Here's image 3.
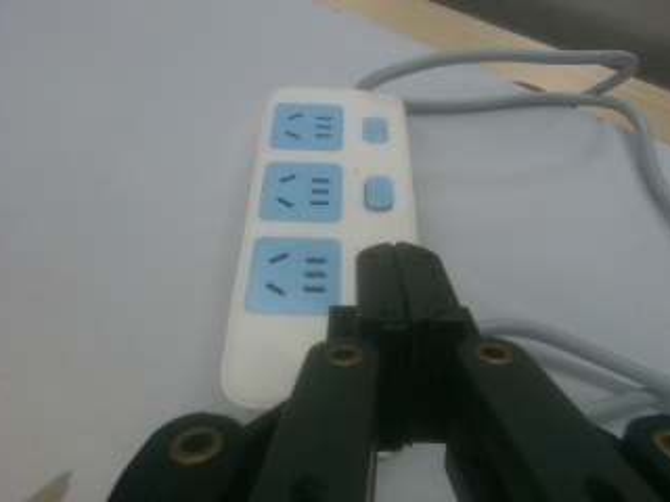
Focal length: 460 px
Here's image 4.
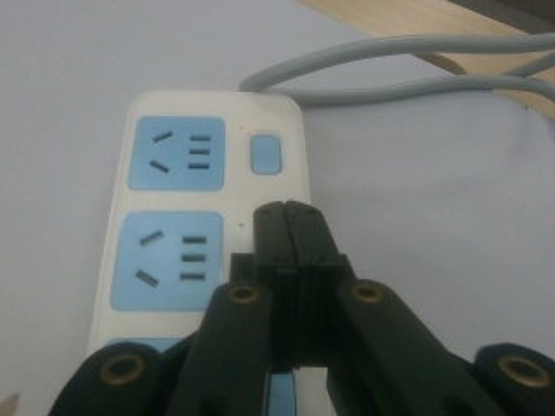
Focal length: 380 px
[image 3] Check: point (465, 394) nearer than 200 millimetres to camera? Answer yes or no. Yes
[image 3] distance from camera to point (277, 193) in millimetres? 195 millimetres, roughly.
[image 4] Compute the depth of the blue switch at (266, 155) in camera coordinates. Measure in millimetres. 144 millimetres, roughly.
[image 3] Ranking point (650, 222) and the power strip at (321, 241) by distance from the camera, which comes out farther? Point (650, 222) is more distant.
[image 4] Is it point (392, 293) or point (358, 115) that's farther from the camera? point (358, 115)
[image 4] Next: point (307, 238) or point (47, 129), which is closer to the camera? Point (307, 238) is the nearer one.
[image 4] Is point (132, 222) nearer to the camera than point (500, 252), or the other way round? That would be point (132, 222).
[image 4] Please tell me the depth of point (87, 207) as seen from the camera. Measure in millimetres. Roughly 156 millimetres.
